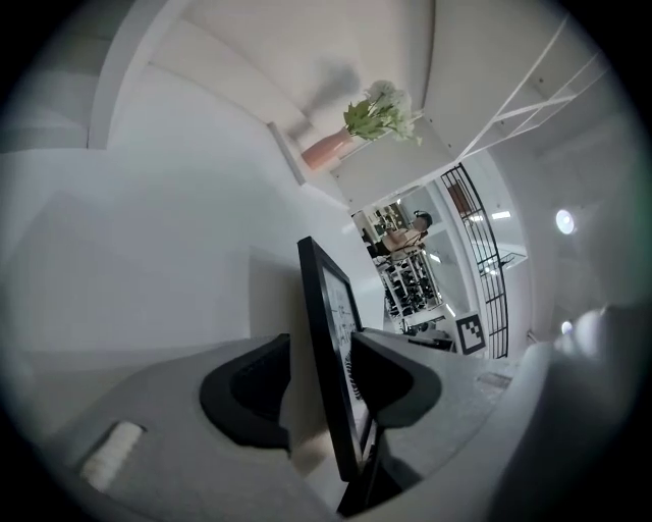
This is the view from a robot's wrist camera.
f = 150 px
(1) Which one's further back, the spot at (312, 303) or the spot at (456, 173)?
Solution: The more distant is the spot at (456, 173).
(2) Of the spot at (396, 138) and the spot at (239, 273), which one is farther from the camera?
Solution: Looks like the spot at (396, 138).
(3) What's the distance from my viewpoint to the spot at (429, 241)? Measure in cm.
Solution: The camera is 389.1 centimetres from the spot at (429, 241).
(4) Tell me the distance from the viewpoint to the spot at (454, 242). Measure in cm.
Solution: Around 351.2 centimetres.
